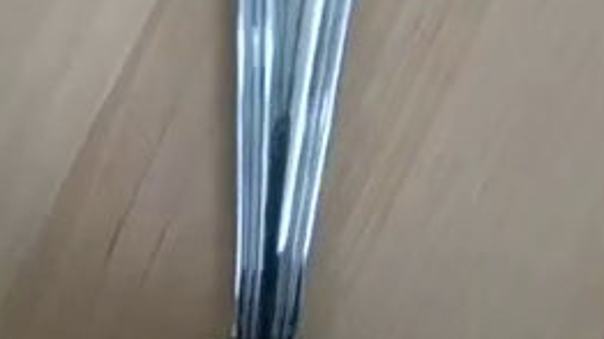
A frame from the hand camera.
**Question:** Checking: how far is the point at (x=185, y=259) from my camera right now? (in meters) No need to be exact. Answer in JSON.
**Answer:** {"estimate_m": 0.11}

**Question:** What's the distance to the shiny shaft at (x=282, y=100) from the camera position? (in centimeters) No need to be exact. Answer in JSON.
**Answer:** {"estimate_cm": 11}

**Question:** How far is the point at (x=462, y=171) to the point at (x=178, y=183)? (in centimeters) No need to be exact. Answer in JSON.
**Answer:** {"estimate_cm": 5}

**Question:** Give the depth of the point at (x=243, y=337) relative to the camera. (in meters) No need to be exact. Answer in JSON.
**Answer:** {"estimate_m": 0.11}

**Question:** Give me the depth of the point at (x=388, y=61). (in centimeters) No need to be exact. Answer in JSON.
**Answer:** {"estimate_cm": 12}

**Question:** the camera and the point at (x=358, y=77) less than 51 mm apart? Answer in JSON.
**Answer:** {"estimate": false}

